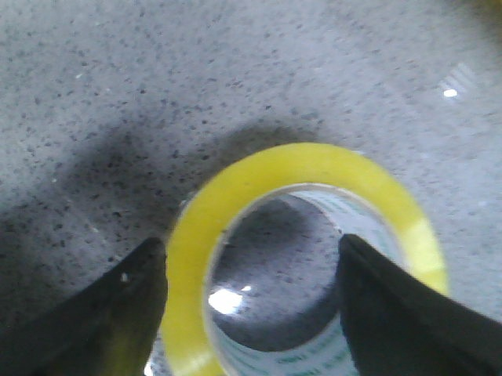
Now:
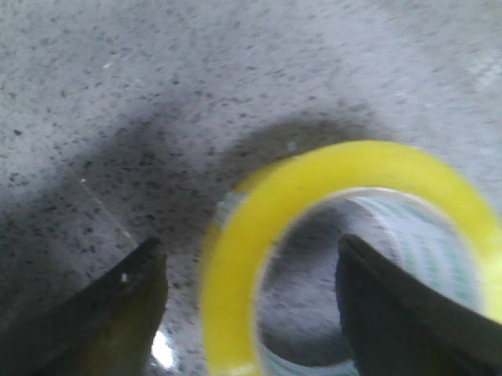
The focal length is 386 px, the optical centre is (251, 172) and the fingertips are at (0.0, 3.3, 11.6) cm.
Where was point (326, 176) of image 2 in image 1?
[272, 172]
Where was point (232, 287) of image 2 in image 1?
[187, 270]
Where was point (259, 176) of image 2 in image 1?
[215, 174]
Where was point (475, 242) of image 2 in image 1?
[401, 231]
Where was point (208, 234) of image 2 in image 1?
[170, 229]
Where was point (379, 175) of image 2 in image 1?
[317, 172]
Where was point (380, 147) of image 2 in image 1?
[320, 148]
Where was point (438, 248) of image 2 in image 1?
[373, 239]
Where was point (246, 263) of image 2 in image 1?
[200, 248]
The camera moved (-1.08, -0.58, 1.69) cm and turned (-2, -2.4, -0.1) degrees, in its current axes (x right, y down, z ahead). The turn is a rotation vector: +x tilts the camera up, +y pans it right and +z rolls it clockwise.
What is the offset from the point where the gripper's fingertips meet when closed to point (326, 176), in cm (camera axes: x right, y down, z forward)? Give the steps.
Match in image 1: (272, 172)
Lens distortion: small
Corrected for the turn = (272, 172) rotated by (2, 2.4, 0.1) degrees = (288, 159)
Disparity in x = 288 − 326 = -38 px
Pixels from centre = 288 − 251 = 37 px
Depth = (focal length × move right − pixels from centre × move ahead) / disparity = (386 × (-1.08) − 37 × 1.69) / (-38) = (-416.88 − 62.53) / (-38) = -479.41 / (-38) = 12.6 cm
Right of the camera = (x − centre x) × depth / focal length = (326 − 251) × 12.6 / 386 = 2.4 cm
Down from the camera = (y − centre y) × depth / focal length = (176 − 172) × 12.6 / 386 = 0.1 cm
From the fingertips = (right, down, depth) − fingertips = (2.4, 0.1, 12.6) − (0.0, 3.3, 11.6) = (2.4, -3.2, 1.0) cm
Between the fingers? no
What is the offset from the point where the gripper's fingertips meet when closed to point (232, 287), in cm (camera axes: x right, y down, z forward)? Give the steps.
Match in image 1: (187, 270)
Lens distortion: small
Corrected for the turn = (187, 270) rotated by (2, 2.4, 0.1) degrees = (204, 255)
Disparity in y = 255 − 287 = -32 px
Pixels from centre = 255 − 172 = 83 px
Depth = (focal length × move down − pixels from centre × move ahead) / disparity = (386 × (-0.58) − 83 × 1.69) / (-32) = (-223.88 − 140.27) / (-32) = -364.15 / (-32) = 11.4 cm
Right of the camera = (x − centre x) × depth / focal length = (232 − 251) × 11.4 / 386 = -0.6 cm
Down from the camera = (y − centre y) × depth / focal length = (287 − 172) × 11.4 / 386 = 3.4 cm
From the fingertips = (right, down, depth) − fingertips = (-0.6, 3.4, 11.4) − (0.0, 3.3, 11.6) = (-0.6, 0.1, -0.2) cm
Between the fingers? yes
